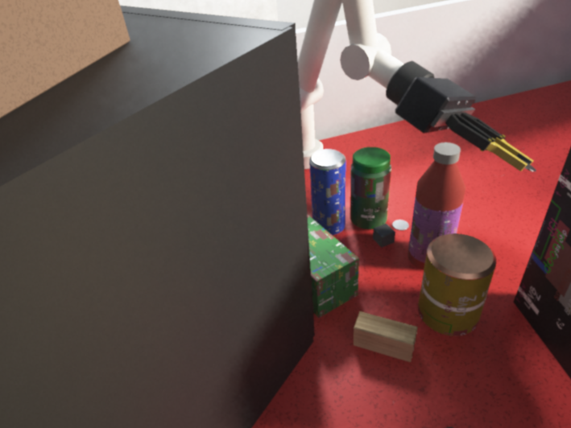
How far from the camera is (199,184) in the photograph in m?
0.287

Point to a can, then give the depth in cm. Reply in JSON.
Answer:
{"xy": [455, 283], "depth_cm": 49.2}

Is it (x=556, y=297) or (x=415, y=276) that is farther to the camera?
(x=415, y=276)

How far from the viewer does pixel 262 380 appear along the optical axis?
46.5 cm

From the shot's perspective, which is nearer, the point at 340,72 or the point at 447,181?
the point at 447,181

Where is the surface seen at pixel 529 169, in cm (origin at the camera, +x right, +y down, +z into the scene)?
(31.9, -5.9, 58.7)

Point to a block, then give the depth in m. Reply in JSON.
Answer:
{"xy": [383, 235], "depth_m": 0.668}

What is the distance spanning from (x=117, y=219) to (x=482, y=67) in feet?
3.237

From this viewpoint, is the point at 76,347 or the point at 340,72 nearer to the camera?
the point at 76,347

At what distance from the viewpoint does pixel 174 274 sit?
0.294 metres

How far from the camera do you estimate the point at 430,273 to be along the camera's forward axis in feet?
1.688

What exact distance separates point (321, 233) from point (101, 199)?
0.411 meters

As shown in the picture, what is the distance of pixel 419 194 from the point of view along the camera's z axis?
578 mm

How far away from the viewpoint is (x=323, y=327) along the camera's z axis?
0.576m

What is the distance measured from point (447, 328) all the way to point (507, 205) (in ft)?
0.986

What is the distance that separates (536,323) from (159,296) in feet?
1.535

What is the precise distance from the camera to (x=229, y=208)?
323 mm

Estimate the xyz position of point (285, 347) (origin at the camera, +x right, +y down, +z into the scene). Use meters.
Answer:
(0.000, 0.148, 0.490)

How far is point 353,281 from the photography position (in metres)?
0.587
